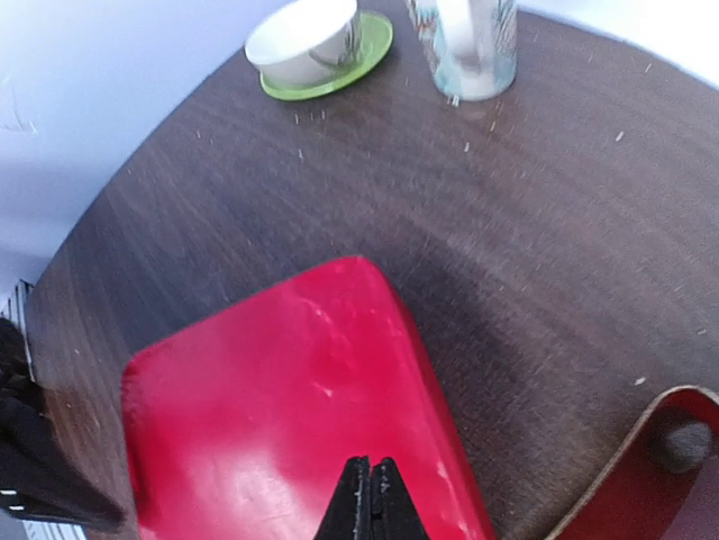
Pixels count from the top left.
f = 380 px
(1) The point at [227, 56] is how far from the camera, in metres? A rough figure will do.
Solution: 0.51 m
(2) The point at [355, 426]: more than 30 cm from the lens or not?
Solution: no
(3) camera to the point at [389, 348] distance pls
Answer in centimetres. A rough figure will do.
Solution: 16 cm
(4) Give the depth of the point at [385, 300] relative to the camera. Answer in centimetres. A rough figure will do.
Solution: 17 cm
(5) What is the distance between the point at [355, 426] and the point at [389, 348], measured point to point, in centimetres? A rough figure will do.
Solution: 4 cm
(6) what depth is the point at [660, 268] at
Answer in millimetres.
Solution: 190 mm
